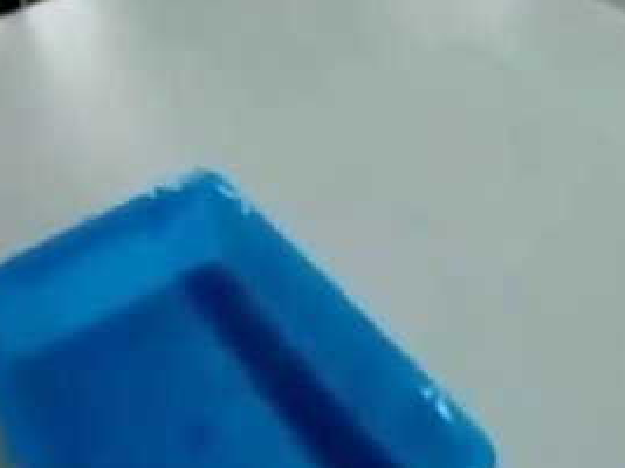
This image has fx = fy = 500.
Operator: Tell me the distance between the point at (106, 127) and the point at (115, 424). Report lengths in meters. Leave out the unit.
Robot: 0.231
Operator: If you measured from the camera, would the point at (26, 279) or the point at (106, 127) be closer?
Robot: point at (26, 279)
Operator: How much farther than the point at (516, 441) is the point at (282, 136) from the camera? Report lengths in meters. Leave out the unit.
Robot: 0.143
